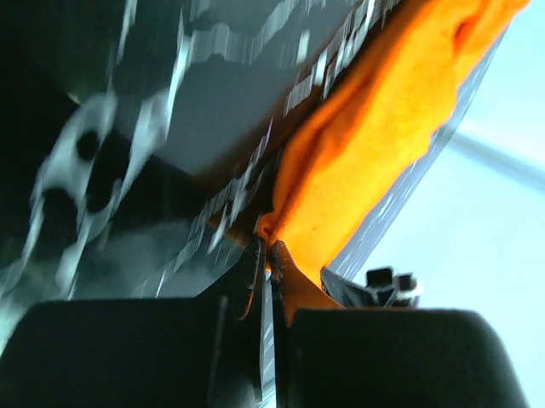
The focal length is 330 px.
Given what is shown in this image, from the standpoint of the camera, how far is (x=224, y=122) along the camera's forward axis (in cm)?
11.3

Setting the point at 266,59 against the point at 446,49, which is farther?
the point at 446,49

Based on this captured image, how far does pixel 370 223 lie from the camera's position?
50.0cm

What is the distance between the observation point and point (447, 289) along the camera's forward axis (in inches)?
29.29

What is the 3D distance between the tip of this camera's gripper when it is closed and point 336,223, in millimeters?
68

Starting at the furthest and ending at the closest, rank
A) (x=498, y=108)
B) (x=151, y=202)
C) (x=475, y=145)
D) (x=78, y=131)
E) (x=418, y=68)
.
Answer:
(x=475, y=145)
(x=498, y=108)
(x=418, y=68)
(x=151, y=202)
(x=78, y=131)

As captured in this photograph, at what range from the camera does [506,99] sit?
651 millimetres

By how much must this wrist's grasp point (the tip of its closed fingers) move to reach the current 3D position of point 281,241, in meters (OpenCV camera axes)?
(0.005, -0.004, -0.006)

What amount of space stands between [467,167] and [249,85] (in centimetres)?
85.3

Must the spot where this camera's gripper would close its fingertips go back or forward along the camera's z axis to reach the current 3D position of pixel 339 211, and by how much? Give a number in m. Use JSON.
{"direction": "forward", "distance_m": 0.049}

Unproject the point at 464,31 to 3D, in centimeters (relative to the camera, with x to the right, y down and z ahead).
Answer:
(11.8, -10.9, 20.3)

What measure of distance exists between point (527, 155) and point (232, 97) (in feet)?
2.801

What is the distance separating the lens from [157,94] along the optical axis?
0.284ft

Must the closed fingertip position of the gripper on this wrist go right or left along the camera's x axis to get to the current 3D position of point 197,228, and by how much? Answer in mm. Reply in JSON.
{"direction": "left", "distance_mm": 29}

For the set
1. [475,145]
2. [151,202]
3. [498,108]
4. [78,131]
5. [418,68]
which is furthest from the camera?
[475,145]

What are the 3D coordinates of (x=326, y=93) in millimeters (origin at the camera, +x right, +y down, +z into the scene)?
(26, -55, 162)

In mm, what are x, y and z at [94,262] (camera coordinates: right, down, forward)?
(-55, 17, 100)

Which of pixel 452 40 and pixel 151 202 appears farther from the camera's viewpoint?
pixel 452 40

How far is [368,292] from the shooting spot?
382mm

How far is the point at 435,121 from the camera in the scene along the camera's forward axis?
8.41 inches

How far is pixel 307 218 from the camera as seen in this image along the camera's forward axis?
17.9cm

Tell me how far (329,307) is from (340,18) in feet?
0.383

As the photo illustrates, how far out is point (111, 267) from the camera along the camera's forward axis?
10.8 centimetres

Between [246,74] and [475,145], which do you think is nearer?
[246,74]

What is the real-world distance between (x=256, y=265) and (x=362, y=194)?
0.376ft

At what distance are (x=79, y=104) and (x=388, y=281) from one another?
429 millimetres
